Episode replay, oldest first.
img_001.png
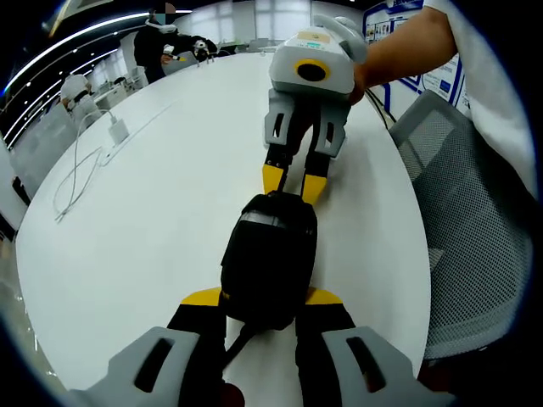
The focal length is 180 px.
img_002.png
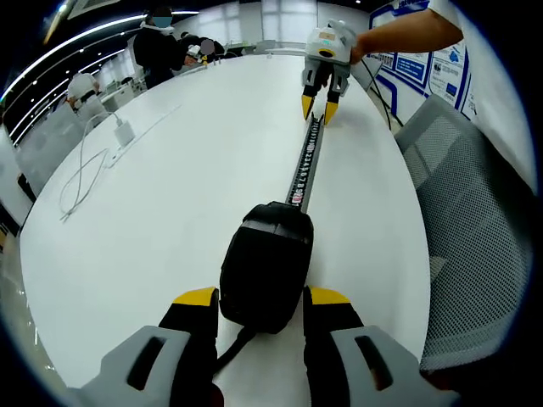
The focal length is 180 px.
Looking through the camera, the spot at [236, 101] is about 40.2 cm away.
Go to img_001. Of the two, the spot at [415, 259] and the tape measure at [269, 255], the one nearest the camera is the tape measure at [269, 255].
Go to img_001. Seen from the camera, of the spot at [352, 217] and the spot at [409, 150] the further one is the spot at [409, 150].
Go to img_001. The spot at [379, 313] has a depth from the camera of 12.0 cm.
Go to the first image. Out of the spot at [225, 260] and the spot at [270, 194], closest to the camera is the spot at [225, 260].
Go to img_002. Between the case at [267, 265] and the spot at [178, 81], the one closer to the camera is the case at [267, 265].
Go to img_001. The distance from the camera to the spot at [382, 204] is 19.4 cm.
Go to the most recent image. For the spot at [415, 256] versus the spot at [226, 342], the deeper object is the spot at [415, 256].
